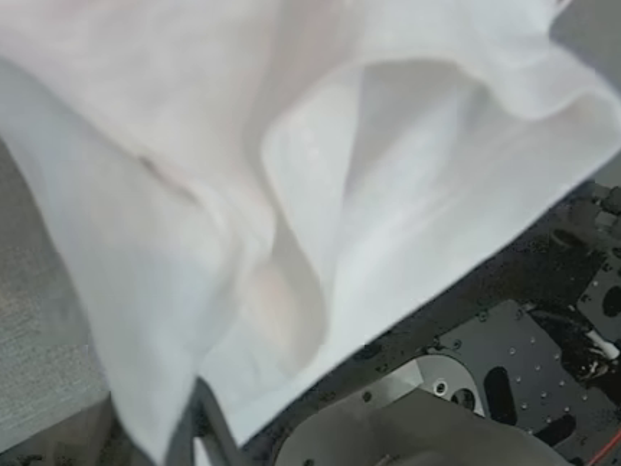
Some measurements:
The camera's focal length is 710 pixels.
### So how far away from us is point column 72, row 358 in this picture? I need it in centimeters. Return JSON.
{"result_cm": 19.6}

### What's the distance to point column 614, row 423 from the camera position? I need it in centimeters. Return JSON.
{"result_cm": 64.0}

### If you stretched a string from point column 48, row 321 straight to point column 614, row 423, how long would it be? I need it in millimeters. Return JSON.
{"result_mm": 573}

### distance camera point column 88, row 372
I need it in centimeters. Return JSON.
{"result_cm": 20.1}

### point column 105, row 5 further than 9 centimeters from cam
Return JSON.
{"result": true}

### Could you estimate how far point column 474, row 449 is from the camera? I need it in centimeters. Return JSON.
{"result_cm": 44.2}

